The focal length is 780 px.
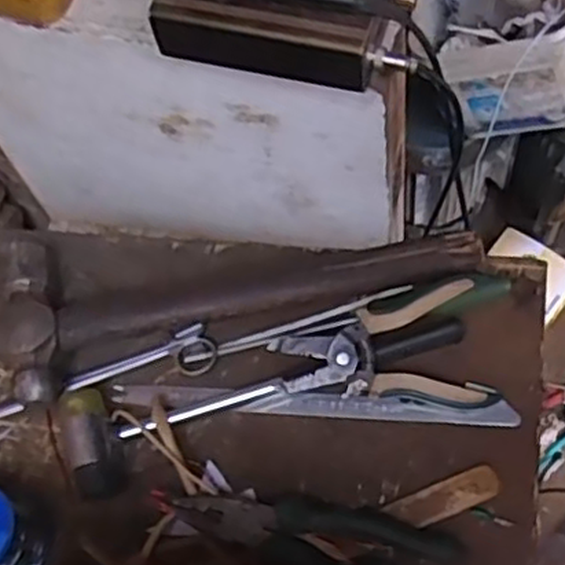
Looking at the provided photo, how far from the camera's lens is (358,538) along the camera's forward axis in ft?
1.679

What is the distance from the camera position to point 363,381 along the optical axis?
0.547 metres

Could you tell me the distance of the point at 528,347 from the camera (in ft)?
1.827

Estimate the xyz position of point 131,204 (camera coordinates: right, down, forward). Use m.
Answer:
(-0.141, -0.070, 0.793)

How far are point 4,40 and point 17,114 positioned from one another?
92 millimetres

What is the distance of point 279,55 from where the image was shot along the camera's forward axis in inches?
21.18

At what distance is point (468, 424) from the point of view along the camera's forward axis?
0.547m

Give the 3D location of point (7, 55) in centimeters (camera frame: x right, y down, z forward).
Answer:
(-20.2, -16.5, 65.3)

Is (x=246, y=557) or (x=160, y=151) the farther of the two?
(x=160, y=151)

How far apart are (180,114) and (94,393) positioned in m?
0.227

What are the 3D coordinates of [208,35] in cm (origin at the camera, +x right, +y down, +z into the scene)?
(-4.5, -15.6, 54.5)

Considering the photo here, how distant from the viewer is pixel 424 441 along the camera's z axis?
0.545 metres

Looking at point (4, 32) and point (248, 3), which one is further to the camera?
point (4, 32)

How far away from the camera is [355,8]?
0.524 meters

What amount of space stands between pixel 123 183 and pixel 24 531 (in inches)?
13.34

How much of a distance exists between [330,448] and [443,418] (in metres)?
0.085

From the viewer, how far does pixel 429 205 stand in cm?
133.3

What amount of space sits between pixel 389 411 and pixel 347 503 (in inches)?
2.89

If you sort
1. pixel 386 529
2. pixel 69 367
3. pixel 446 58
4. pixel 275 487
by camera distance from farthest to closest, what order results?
1. pixel 446 58
2. pixel 69 367
3. pixel 275 487
4. pixel 386 529

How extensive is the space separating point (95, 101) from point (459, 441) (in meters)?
0.391

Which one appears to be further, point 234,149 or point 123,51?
point 234,149

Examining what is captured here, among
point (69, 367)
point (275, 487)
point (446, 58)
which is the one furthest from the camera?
point (446, 58)

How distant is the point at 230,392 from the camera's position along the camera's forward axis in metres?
0.579
